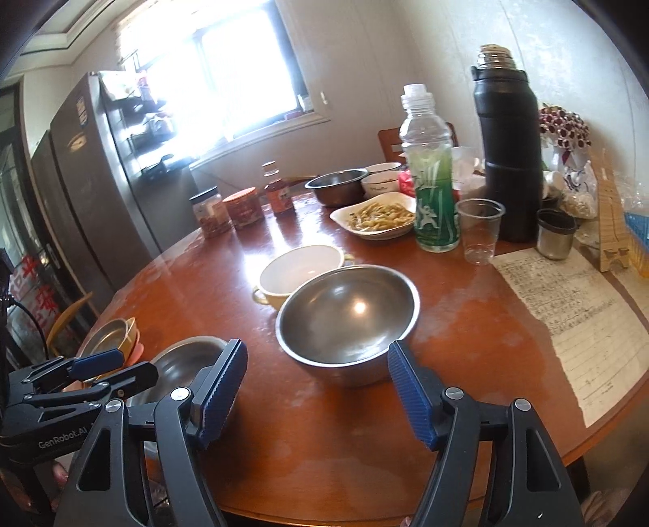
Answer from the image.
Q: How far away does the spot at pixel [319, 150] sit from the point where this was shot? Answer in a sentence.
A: From the lens, the spot at pixel [319, 150] is about 52.6 in away.
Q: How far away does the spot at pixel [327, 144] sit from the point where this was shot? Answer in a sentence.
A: From the lens, the spot at pixel [327, 144] is about 51.7 in away.
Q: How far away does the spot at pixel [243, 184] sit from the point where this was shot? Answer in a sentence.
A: From the lens, the spot at pixel [243, 184] is about 57.2 in away.
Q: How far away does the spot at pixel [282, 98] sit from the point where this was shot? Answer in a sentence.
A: From the lens, the spot at pixel [282, 98] is about 48.6 in away.
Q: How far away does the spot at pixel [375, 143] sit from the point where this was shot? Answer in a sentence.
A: From the lens, the spot at pixel [375, 143] is about 50.8 in away.
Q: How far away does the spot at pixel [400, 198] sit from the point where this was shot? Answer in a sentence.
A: From the lens, the spot at pixel [400, 198] is about 18.6 in away.
